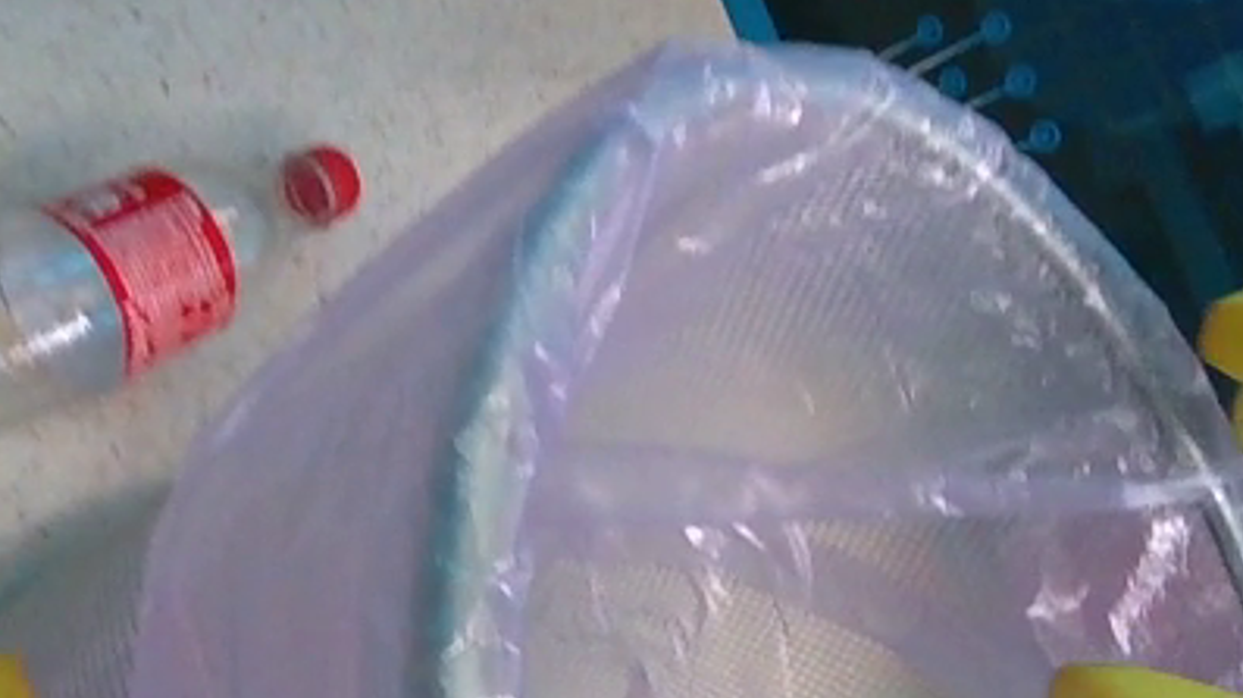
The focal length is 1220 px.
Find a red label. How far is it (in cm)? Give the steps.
Position in the image: (158, 245)
Endpoints: (113, 180), (193, 340)
Apparent span = √((193 − 113)² + (340 − 180)²) = 179 px
Real span ≈ 5.6 cm
Distance from the camera = focal length × real span / apparent span = 1220 × 5.6 / 179 = 38.2 cm
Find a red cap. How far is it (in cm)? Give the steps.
Position in the image: (317, 176)
Endpoints: (283, 184), (361, 184)
Apparent span = 361 − 283 = 78 px
Real span ≈ 3.0 cm
Distance from the camera = focal length × real span / apparent span = 1220 × 3.0 / 78 = 46.9 cm
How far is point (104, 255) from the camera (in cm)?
36.5
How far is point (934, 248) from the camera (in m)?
0.28
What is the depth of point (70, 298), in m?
0.36
